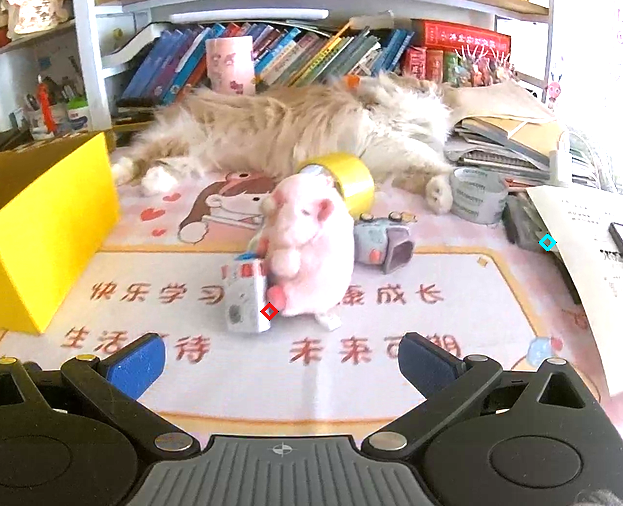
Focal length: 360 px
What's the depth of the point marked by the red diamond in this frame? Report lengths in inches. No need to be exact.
~12 inches
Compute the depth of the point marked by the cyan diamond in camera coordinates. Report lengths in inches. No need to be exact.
~14 inches
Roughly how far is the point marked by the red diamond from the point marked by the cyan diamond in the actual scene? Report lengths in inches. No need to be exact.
~13 inches
